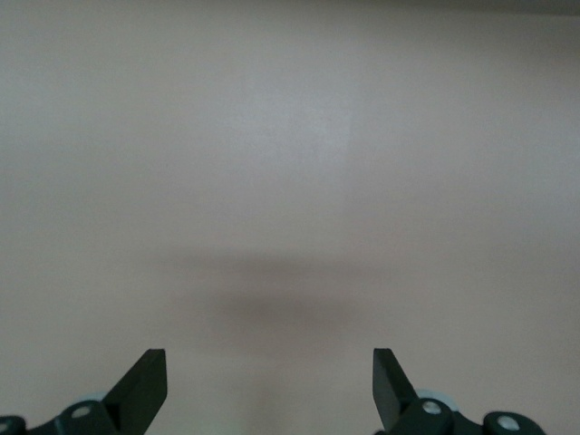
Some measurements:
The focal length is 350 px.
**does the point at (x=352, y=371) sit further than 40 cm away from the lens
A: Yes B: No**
A

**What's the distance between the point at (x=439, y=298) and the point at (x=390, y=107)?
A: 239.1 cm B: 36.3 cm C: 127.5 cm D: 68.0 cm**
B

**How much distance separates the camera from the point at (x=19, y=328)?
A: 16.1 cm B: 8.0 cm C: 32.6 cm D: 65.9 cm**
D

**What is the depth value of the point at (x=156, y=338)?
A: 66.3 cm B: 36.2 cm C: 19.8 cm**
A

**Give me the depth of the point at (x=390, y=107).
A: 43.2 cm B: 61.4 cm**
B

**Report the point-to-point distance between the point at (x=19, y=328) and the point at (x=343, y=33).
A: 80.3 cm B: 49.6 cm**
A

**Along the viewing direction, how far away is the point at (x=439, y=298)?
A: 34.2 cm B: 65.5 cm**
B

